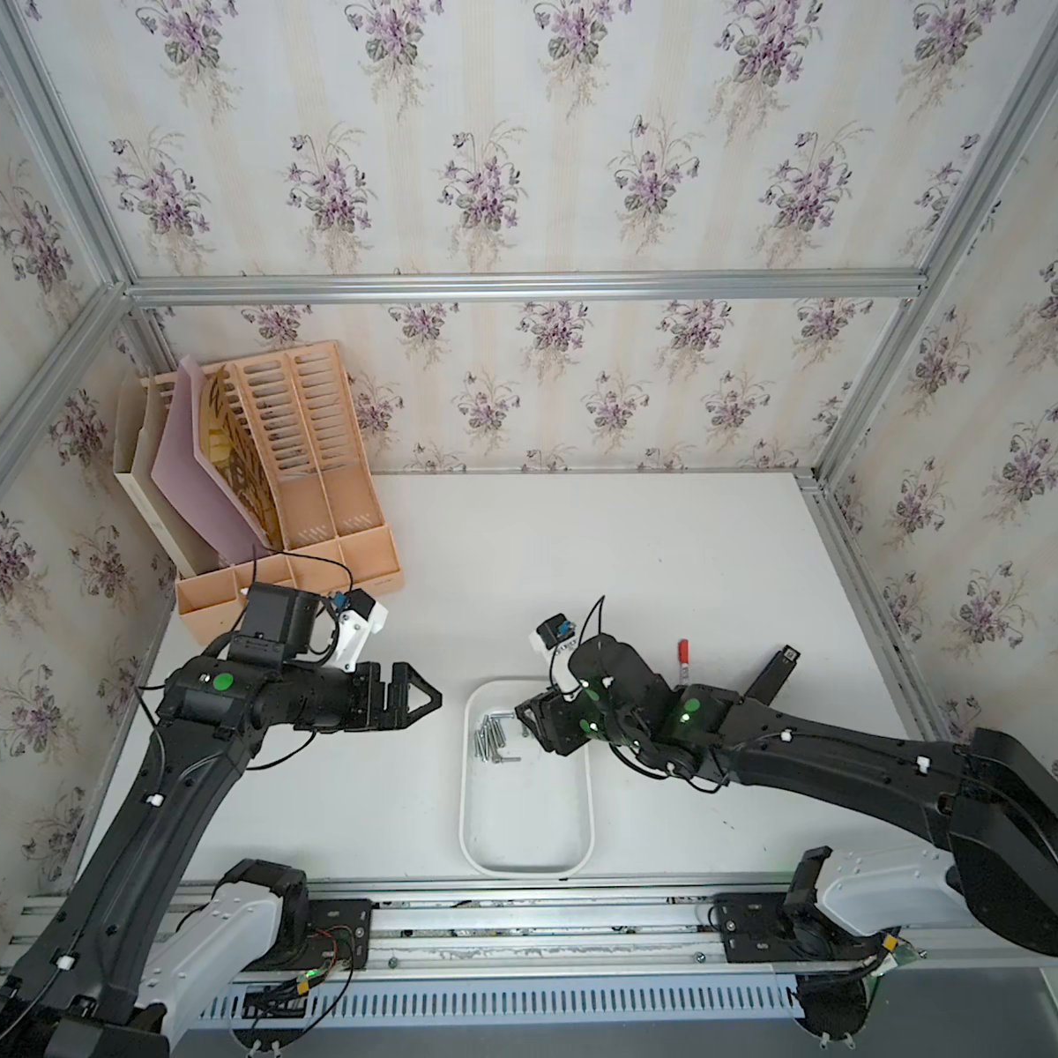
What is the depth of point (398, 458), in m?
1.247
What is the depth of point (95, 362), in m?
0.860
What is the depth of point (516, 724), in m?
0.907
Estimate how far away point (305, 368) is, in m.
1.069
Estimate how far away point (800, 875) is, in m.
0.686
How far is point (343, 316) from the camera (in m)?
1.041
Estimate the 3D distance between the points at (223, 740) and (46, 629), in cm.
50.4
